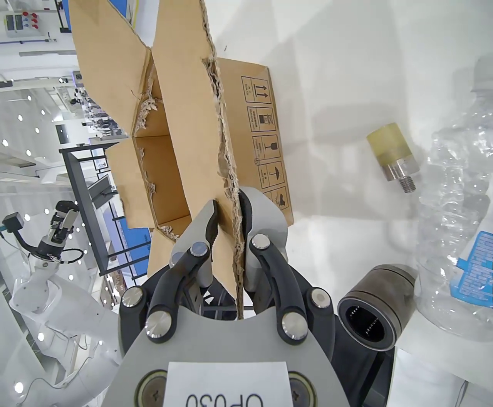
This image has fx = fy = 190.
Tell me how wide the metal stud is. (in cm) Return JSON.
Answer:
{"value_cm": 3}
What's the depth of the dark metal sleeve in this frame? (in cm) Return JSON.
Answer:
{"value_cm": 15}
